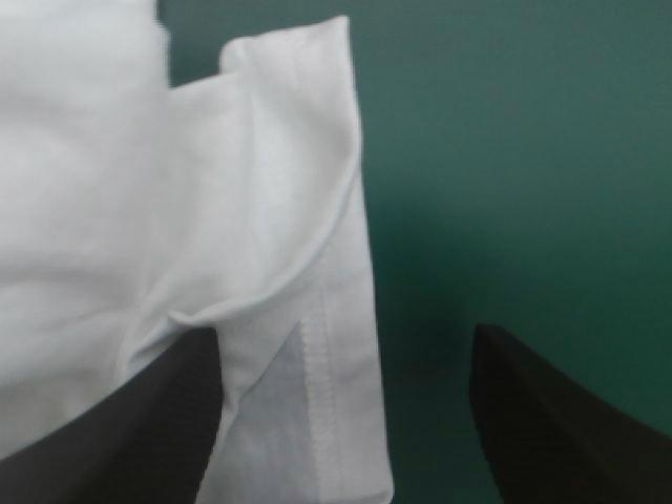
Between the point at (568, 353) and the point at (133, 114), which is further from where the shot was taken? Return JSON. -> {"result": "point at (568, 353)"}
Checking: how far is the shirt at (285, 210) from my camera right now (m)? Return JSON. -> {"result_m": 0.122}
Depth to the point at (665, 20), please. Use m. Return JSON. -> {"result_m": 0.122}
What depth does the camera see the point at (184, 317) at (m)? Return JSON. -> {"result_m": 0.118}
